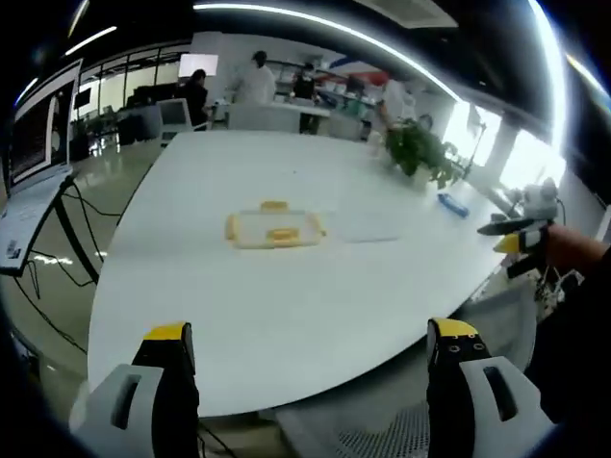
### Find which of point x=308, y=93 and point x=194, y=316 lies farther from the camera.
point x=308, y=93

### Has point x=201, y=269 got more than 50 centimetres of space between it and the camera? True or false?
false

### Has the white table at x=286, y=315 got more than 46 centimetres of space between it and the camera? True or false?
false

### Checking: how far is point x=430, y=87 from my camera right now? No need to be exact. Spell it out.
three hundred fifty-eight centimetres

